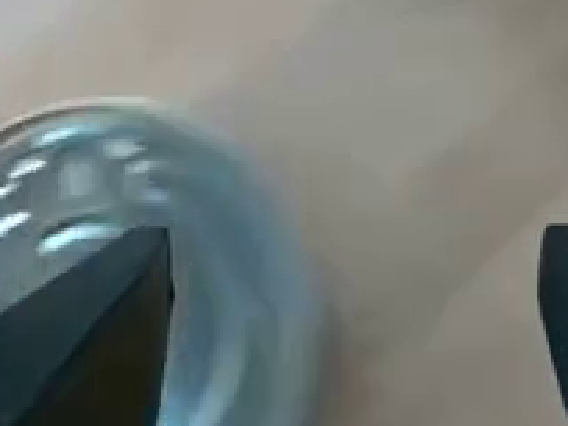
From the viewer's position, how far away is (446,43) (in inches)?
8.09

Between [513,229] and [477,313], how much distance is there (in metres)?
0.02

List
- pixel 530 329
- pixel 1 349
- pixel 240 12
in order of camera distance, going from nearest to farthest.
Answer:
1. pixel 1 349
2. pixel 530 329
3. pixel 240 12

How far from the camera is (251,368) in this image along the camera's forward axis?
19.0 centimetres

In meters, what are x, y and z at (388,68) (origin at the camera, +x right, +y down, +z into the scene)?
(0.024, -0.034, 0.207)

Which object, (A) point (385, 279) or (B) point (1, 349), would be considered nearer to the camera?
(B) point (1, 349)

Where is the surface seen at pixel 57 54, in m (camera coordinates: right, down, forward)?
(-0.057, -0.040, 0.226)

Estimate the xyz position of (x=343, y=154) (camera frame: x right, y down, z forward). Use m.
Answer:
(0.014, -0.014, 0.205)

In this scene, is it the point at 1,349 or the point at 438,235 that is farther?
the point at 438,235

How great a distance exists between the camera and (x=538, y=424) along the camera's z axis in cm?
18.7

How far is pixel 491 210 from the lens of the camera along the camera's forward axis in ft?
0.65

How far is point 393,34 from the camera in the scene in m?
0.21

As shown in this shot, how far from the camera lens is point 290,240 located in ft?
0.66

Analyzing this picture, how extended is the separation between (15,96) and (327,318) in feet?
0.32

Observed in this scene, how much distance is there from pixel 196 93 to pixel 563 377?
134mm

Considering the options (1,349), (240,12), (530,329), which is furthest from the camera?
(240,12)

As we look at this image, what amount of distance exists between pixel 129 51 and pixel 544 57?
99 millimetres

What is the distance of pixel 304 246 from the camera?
204 mm

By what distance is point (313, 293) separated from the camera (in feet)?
0.65

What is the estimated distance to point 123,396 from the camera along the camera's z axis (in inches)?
3.40

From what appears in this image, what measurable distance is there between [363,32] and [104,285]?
0.449 feet

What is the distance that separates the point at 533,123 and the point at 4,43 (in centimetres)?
13.3

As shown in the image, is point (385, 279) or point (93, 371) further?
point (385, 279)
